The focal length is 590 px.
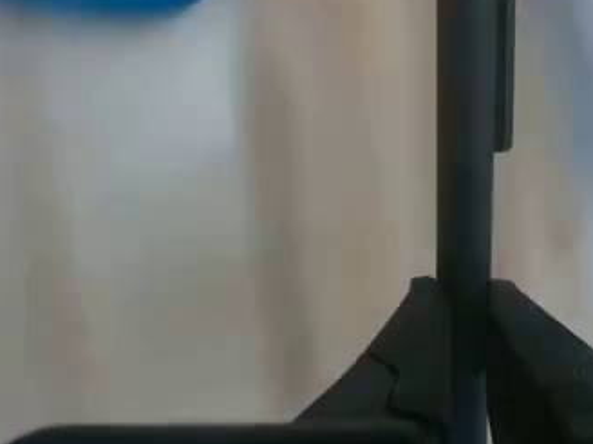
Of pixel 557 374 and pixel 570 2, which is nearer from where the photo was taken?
pixel 557 374

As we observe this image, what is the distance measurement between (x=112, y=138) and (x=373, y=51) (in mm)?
67

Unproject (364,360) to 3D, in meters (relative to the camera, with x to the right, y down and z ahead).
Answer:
(0.009, 0.017, 0.074)

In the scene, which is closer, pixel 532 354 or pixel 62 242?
pixel 532 354

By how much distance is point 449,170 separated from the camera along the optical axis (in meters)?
0.09

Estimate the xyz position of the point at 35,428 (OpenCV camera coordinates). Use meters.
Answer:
(-0.051, 0.041, 0.129)

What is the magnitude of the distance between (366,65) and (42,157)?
7.7cm

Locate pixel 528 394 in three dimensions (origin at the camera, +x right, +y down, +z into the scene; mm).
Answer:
(26, 20, 64)

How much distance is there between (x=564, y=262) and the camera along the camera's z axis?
18.5cm

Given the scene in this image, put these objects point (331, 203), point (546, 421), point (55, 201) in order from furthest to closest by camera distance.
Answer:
1. point (331, 203)
2. point (55, 201)
3. point (546, 421)

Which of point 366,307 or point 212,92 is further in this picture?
point 366,307

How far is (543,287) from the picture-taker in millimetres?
182

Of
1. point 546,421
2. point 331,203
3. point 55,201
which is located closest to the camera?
point 546,421

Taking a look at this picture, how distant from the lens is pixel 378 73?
152 millimetres

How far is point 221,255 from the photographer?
0.14 meters

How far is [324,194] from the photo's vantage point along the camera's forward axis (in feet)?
0.49

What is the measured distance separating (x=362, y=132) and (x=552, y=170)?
71mm

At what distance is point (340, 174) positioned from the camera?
0.493ft

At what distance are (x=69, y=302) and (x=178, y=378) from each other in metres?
0.03

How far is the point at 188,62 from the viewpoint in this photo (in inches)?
5.26

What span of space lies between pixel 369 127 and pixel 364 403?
101mm

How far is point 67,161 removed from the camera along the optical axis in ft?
0.42
